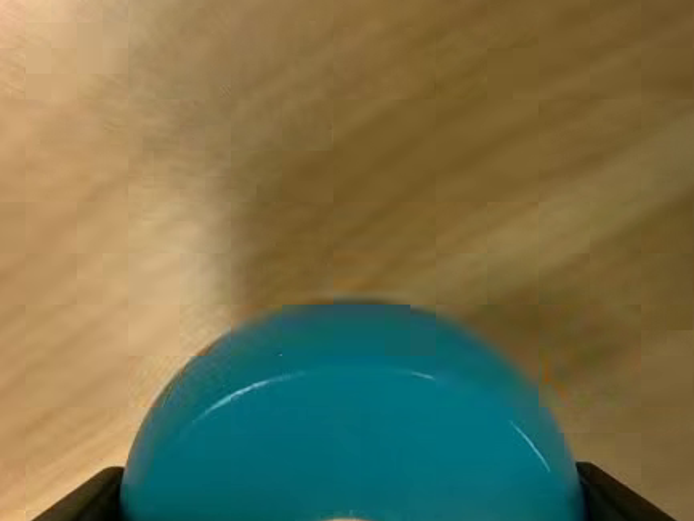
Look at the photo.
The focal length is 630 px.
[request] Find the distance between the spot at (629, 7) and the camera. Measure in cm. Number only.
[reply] 11.3
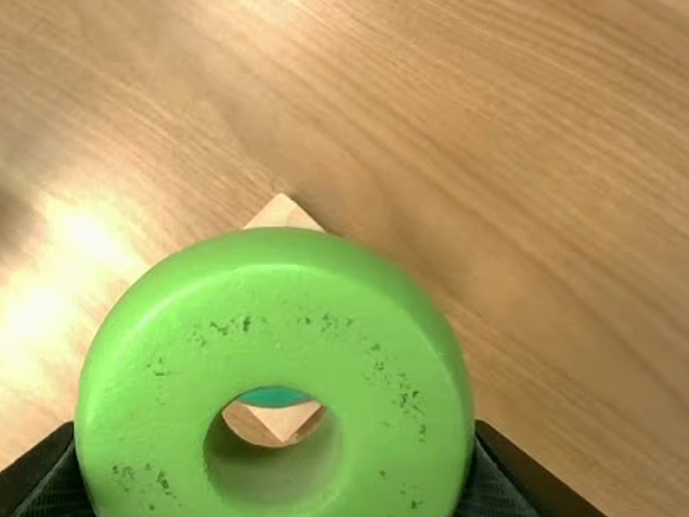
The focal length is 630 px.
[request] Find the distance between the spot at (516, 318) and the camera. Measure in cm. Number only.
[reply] 31.9
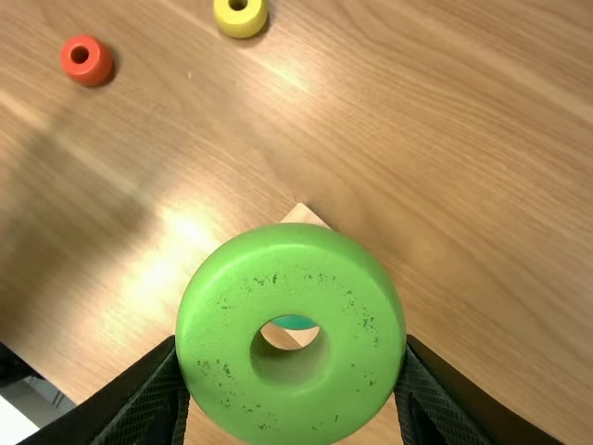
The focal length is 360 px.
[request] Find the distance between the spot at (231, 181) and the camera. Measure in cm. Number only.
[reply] 31.9
